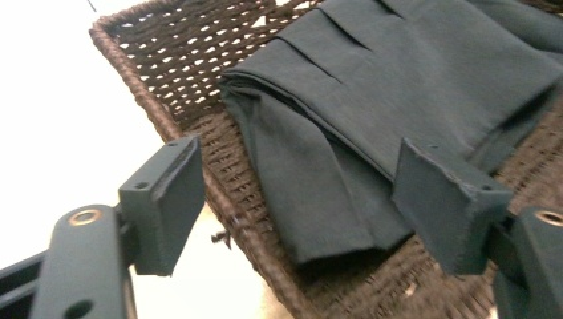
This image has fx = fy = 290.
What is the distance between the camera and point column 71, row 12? 414 millimetres.
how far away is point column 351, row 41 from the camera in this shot 261 millimetres.
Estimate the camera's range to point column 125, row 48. 214 millimetres.
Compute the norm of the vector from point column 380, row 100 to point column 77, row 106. 329 millimetres.
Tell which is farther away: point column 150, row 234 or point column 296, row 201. Point column 296, row 201.
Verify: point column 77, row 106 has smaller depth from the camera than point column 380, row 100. No.
